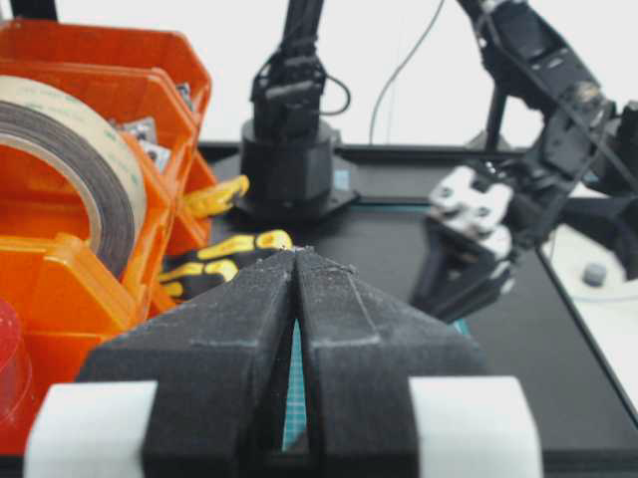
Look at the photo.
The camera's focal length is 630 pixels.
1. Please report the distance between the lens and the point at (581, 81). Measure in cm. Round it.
45 centimetres.
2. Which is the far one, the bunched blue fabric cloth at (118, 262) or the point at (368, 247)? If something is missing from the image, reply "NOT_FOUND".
NOT_FOUND
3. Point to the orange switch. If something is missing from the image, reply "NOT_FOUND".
NOT_FOUND
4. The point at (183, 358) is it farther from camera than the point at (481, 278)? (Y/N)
N.
